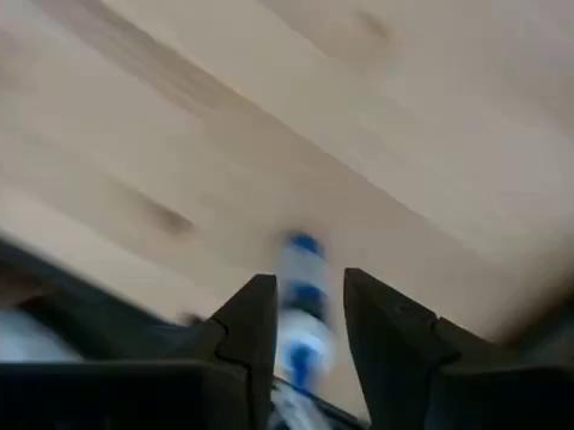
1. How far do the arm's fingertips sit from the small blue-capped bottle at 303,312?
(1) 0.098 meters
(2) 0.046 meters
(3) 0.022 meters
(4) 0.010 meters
1
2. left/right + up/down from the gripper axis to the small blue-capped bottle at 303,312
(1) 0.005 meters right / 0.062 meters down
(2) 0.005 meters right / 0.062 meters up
1
